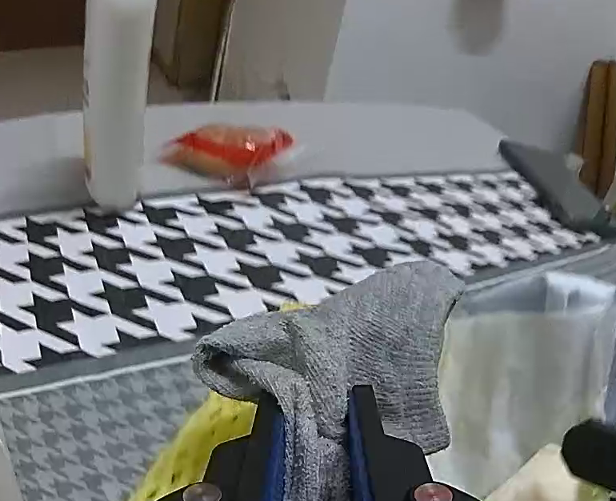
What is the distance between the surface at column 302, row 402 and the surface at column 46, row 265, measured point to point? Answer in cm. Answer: 17.8 cm
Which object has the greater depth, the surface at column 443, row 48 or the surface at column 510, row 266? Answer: the surface at column 443, row 48
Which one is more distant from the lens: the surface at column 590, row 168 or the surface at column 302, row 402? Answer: the surface at column 590, row 168
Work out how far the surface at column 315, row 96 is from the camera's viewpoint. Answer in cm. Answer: 141.5 cm
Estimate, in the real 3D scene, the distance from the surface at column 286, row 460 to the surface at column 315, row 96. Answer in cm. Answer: 140.4 cm
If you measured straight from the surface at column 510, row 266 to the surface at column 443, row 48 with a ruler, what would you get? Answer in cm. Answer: 134.1 cm
